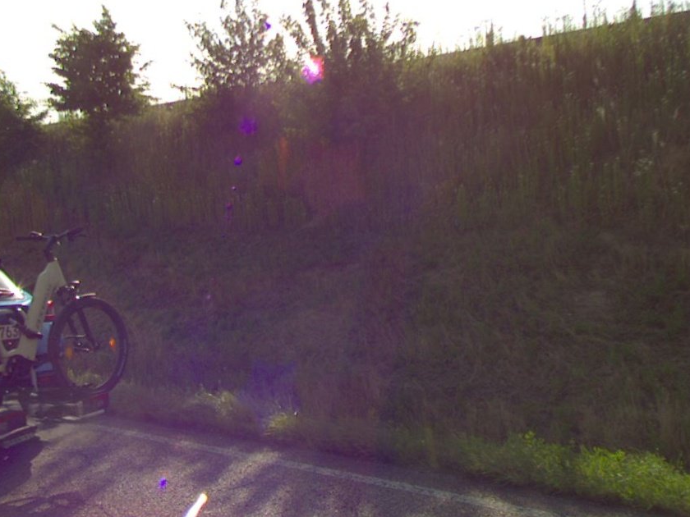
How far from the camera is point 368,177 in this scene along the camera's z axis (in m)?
13.5

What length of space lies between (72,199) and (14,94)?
15.5 feet

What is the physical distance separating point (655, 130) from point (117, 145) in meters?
11.1

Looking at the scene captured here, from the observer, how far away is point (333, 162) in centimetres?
1394

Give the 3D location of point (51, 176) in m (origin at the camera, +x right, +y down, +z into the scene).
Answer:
(-6.96, -1.91, 18.62)

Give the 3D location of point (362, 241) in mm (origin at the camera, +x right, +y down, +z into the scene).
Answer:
(217, -236, 11757)

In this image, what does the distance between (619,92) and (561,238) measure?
3.44 meters

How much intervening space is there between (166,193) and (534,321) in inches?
333

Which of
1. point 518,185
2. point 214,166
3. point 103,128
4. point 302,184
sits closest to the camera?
point 518,185

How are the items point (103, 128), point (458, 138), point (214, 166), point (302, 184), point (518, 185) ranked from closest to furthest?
point (518, 185) → point (458, 138) → point (302, 184) → point (214, 166) → point (103, 128)

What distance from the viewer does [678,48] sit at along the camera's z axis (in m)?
12.7

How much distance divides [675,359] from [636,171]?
3380 millimetres

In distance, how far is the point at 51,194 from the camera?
17.6m

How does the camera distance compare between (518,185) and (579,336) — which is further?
(518,185)

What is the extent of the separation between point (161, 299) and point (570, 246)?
654 centimetres

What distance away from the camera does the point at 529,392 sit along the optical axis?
8139 mm

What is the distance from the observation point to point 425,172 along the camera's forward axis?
1252 cm

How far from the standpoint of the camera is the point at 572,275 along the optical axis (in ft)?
31.3

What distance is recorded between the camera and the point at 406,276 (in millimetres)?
10626

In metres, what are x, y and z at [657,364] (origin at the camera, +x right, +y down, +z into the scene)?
(2.76, 0.93, 7.99)

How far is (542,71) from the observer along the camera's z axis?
532 inches

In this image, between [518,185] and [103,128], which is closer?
[518,185]

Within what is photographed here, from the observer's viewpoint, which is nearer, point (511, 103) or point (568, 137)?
point (568, 137)
